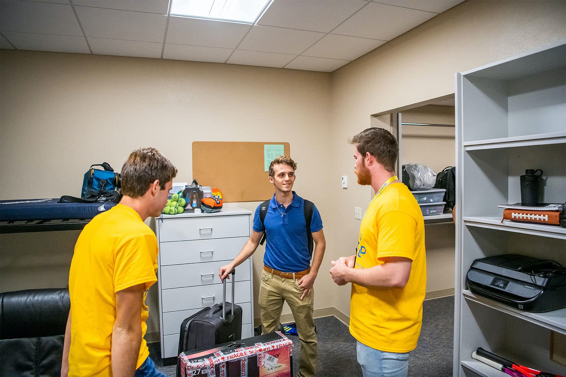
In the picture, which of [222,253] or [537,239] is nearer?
[537,239]

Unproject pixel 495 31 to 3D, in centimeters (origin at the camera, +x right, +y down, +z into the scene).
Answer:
(116, -86, 192)

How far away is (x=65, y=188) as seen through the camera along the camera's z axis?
2877mm

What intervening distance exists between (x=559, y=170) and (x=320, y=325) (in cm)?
244

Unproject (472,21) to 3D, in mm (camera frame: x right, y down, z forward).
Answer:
(1106, -972, 2053)

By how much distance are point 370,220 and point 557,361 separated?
1.15 metres

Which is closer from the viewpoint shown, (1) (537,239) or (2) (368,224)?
(2) (368,224)

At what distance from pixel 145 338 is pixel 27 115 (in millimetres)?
2061

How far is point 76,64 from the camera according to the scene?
2887 millimetres

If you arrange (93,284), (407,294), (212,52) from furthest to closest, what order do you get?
(212,52), (407,294), (93,284)

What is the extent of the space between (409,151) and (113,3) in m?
2.96

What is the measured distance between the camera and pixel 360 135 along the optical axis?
159cm

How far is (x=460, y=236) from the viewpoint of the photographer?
1739 mm

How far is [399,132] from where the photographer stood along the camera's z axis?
122 inches

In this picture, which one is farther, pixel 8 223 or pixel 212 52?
pixel 212 52

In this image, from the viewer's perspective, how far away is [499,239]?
1826 millimetres

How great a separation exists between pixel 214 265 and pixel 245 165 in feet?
3.37

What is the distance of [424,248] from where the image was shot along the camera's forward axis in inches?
57.0

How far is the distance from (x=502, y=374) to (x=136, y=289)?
1680mm

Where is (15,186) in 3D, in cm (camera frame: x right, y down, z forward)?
(-210, -2, 276)

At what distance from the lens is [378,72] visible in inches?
115

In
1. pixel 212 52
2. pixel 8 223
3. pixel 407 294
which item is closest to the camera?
pixel 407 294

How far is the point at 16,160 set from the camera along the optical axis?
2.76 metres
